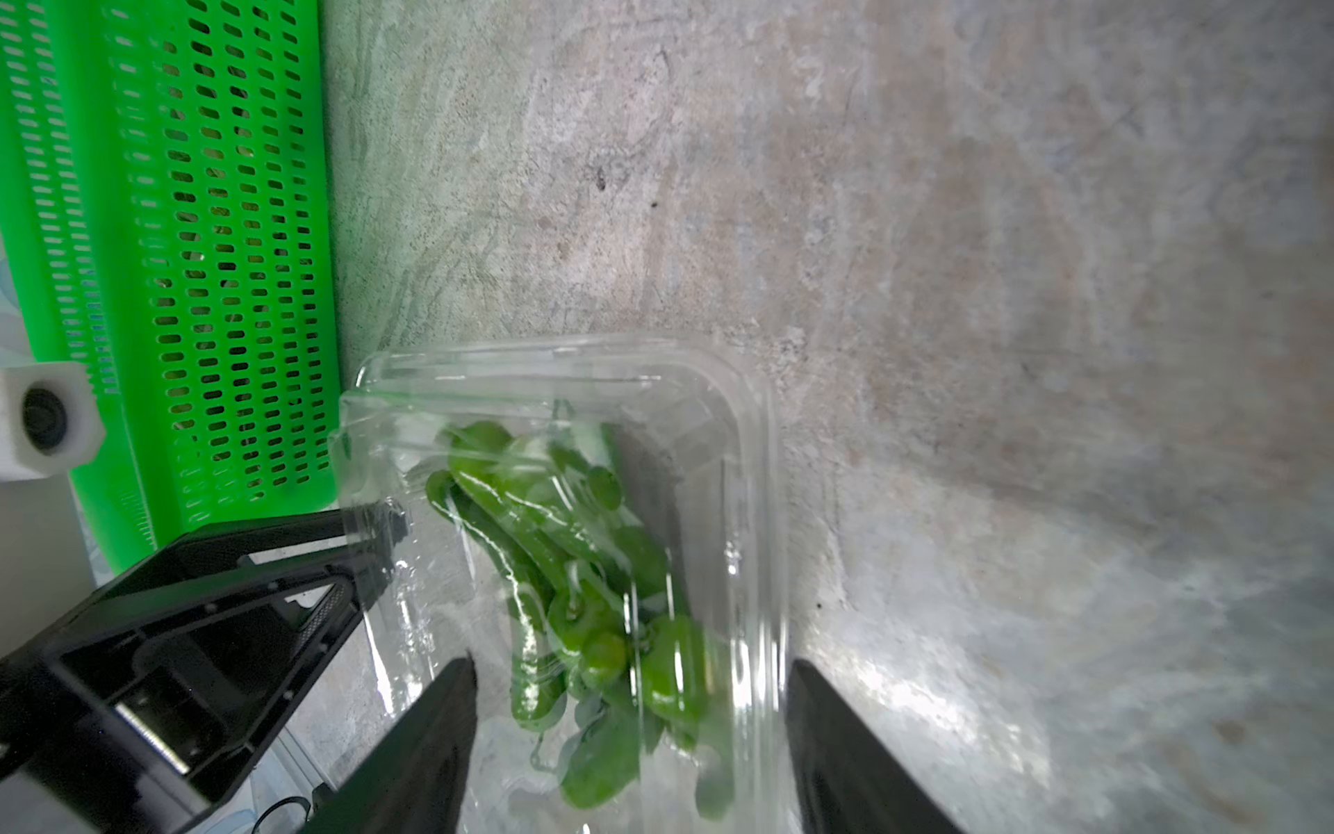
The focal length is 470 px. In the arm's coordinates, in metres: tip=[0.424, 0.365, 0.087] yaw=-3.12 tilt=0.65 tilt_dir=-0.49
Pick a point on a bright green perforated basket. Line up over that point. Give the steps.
Bright green perforated basket: at (180, 216)
Going straight down, the gripper lands at: (755, 558)
Error right in the image ≈ -0.226 m
Error up in the image ≈ 0.110 m
Image right, in the arm's axes = (cos(yaw), sin(yaw)) = (cos(-3.12), sin(-3.12)) = (-1.000, -0.022)
Image up, in the arm's axes = (-sin(yaw), cos(yaw)) = (0.022, -1.000)
Move = error right × image right + error up × image up = -0.226 × (-1.000, -0.022) + 0.110 × (0.022, -1.000) = (0.228, -0.105) m
Target = tip + move = (0.424, 0.365) + (0.228, -0.105) = (0.652, 0.260) m
Distance to move = √(0.228² + (-0.105)²) = 0.251 m
Lined up before the move (within 0.02 m)? 0.251 ≥ 0.02, so no
